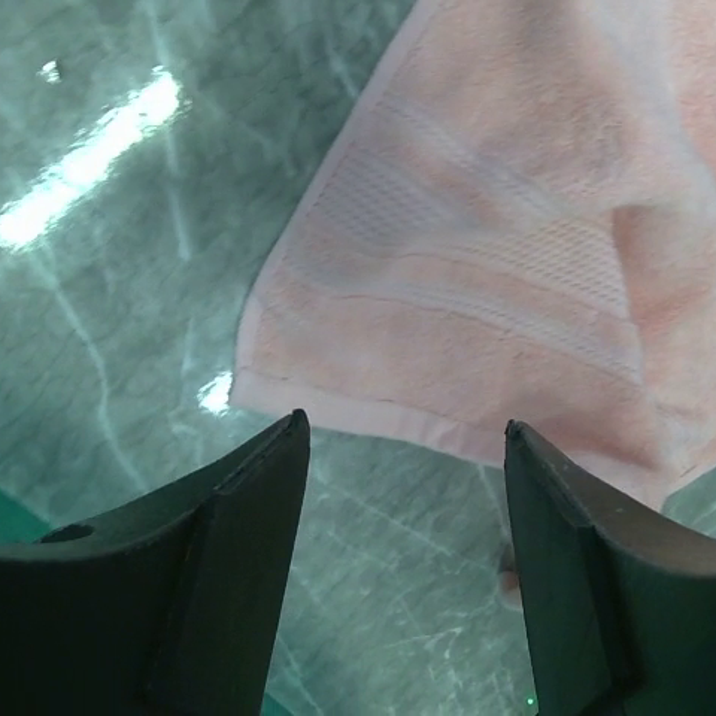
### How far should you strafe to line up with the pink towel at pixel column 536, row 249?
Right: 4.7 cm

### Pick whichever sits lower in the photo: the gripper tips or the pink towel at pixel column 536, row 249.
The gripper tips

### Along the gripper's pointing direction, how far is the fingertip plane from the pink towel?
~10.0 cm

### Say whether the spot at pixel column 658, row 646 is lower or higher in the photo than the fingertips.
Lower

